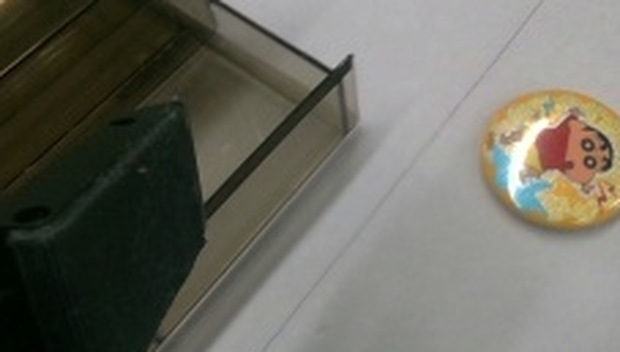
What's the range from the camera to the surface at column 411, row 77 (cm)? That's 18.0 centimetres.
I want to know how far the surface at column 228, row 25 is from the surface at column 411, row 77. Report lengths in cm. Close to 5.7 centimetres.
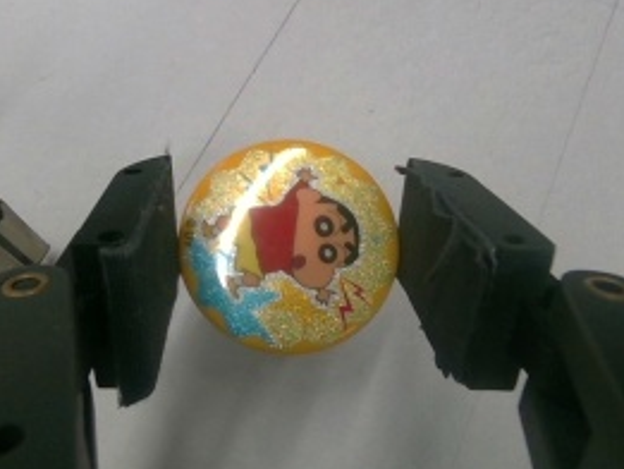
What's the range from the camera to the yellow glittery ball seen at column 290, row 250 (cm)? That's 9.3 centimetres.
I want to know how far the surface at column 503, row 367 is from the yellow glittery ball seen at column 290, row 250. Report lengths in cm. Close to 3.9 centimetres.
